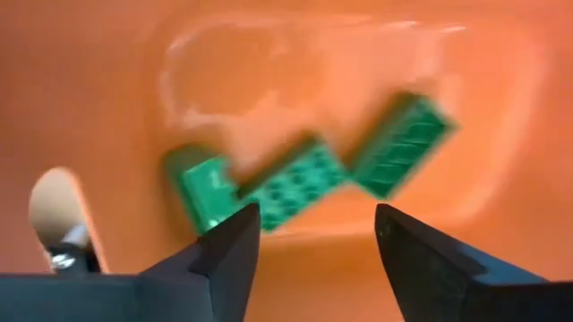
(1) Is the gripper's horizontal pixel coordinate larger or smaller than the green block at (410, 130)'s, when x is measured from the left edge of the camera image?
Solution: smaller
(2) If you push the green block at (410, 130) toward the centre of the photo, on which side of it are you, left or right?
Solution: right
